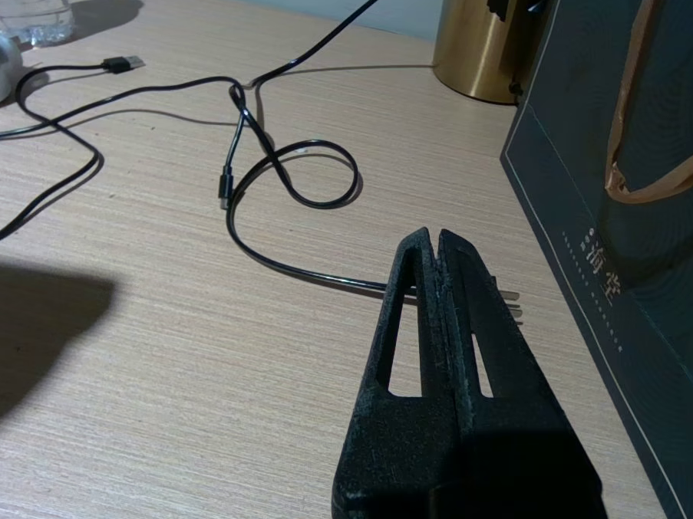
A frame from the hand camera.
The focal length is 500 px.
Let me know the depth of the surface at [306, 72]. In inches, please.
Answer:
Roughly 18.4 inches.
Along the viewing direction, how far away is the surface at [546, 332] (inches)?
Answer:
Maybe 11.1 inches.
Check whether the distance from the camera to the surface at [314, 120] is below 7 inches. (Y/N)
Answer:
N
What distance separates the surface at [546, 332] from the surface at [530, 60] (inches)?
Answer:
My estimate is 10.4 inches.
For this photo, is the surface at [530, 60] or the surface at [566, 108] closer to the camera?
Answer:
The surface at [566, 108] is the nearer one.
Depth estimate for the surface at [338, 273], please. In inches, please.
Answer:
The camera is 11.8 inches from the surface at [338, 273].
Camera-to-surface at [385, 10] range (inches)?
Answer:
Its depth is about 20.9 inches.
